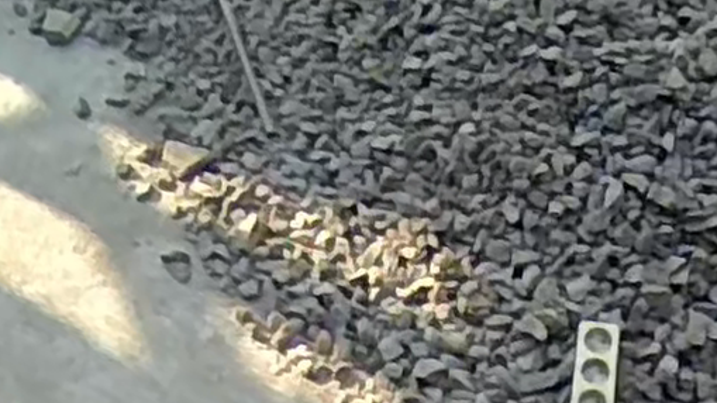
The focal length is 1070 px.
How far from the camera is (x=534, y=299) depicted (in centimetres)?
158.4

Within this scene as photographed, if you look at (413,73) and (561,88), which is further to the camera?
(413,73)

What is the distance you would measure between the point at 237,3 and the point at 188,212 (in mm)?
526

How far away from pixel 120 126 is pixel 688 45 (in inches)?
39.67

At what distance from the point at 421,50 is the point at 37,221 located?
708 millimetres

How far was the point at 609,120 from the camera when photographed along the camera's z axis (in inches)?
63.89

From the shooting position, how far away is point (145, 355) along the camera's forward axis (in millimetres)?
1654

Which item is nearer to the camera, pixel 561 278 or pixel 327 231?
pixel 561 278

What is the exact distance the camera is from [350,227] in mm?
1751

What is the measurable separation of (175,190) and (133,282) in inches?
7.65

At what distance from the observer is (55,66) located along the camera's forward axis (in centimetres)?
210.7

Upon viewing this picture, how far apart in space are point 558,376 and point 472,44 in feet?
1.88

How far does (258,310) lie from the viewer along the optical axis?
1.69 meters

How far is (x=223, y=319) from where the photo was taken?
5.531 ft

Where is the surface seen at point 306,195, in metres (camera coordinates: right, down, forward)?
(-0.088, -0.010, 1.821)

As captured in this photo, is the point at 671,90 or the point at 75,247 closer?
the point at 671,90

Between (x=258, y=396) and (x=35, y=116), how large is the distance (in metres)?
0.76

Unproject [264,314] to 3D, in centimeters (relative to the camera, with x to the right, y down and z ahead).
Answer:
(-14.7, 17.7, 168.2)

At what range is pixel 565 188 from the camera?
1599mm

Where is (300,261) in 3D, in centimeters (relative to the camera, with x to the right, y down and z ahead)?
(-9.3, 9.7, 174.1)

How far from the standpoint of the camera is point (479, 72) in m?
1.73
